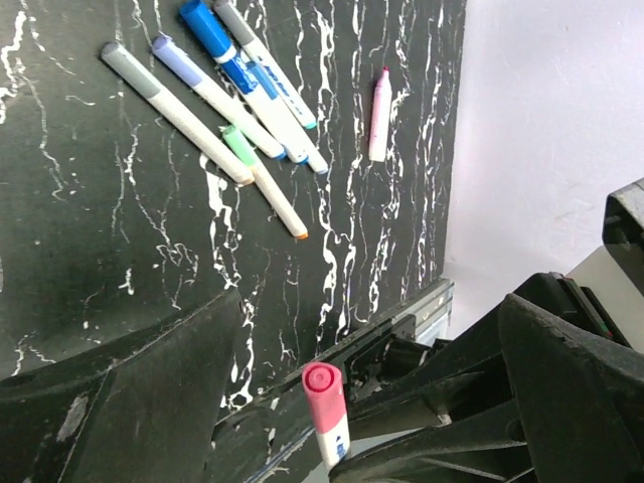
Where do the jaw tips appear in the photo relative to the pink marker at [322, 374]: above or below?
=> Above.
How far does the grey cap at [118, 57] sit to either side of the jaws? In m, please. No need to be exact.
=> Left: 0.13 metres.
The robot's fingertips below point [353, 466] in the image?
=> No.
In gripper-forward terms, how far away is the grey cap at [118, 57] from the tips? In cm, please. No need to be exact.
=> Around 13 centimetres.
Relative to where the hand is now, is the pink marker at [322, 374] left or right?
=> Left.
